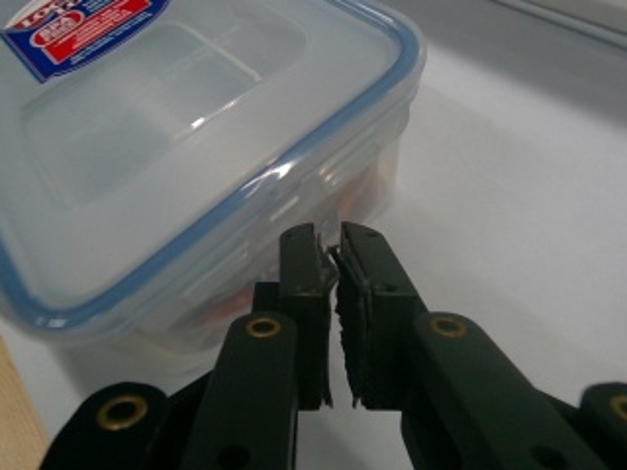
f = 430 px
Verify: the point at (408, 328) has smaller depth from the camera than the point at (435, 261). Yes
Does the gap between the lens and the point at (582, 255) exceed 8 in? No
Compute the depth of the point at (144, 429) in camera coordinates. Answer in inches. Relative to the camera, the point at (144, 429) sits at a depth of 2.0 in.
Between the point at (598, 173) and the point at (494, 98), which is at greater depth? Of the point at (598, 173) and the point at (494, 98), the one sitting further away is the point at (494, 98).
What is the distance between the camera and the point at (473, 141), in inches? The point at (473, 141) has a depth from the camera of 7.0 in.
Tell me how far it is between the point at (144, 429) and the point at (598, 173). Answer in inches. The point at (144, 429) and the point at (598, 173) sit about 6.9 in from each other.
